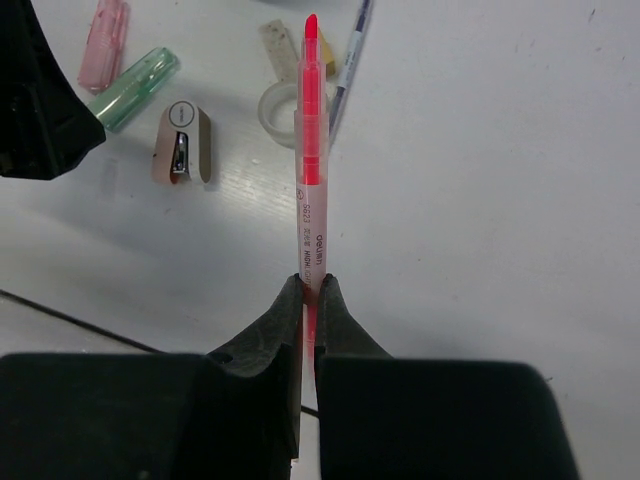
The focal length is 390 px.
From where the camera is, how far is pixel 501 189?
306 millimetres

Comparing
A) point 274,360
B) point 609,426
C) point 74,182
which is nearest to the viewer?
point 274,360

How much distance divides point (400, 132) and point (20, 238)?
330 millimetres

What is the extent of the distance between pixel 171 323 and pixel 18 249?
0.148 m

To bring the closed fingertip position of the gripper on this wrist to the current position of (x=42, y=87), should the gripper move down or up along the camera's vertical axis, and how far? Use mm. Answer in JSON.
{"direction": "up", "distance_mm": 96}

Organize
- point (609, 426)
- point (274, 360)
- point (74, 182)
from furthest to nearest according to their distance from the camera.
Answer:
point (74, 182), point (609, 426), point (274, 360)

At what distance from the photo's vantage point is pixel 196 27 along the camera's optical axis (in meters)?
0.330

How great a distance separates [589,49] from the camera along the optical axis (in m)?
0.310

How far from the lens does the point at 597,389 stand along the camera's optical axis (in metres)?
0.293

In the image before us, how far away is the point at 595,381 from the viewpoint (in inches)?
11.53

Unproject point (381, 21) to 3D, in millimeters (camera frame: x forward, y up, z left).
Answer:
(321, 178, -43)

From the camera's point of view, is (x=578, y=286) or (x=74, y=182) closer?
(x=578, y=286)

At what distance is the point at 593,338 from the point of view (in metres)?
0.295

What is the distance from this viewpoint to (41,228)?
0.328m

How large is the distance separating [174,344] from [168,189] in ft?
0.415

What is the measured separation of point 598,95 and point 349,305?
257mm

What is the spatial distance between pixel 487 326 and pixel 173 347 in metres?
0.248

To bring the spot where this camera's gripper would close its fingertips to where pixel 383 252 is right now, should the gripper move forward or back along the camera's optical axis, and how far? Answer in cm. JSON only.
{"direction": "forward", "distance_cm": 16.0}

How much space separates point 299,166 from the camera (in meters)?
0.119

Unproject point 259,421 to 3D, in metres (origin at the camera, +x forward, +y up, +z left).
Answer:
(0.054, -0.026, 0.010)

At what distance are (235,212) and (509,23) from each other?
0.270 m

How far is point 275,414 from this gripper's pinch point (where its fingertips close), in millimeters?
90

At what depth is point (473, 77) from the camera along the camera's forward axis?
0.313 meters

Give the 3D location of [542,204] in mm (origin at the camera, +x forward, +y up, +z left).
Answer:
(303, 25, -166)

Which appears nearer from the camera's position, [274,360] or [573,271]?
[274,360]

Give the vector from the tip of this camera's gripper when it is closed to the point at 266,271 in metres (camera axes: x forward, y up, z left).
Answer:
(0.165, -0.008, 0.044)
